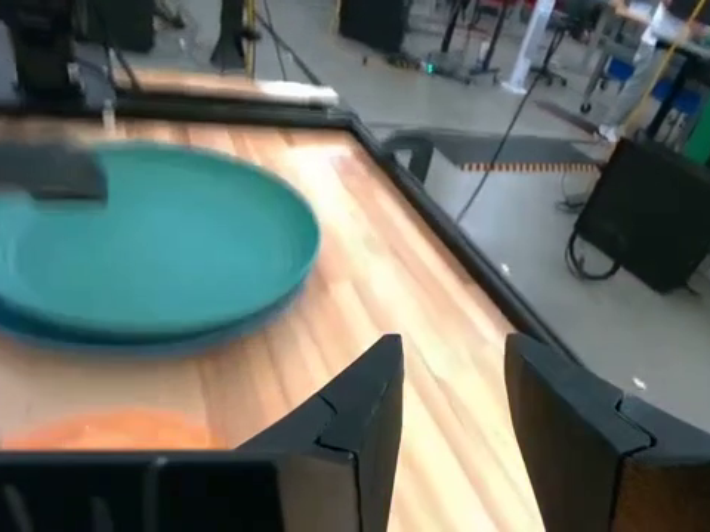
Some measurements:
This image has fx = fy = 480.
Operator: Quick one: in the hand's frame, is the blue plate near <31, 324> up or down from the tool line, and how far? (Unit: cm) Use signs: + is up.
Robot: -7.9
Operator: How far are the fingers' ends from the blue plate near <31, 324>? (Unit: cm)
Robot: 30.6
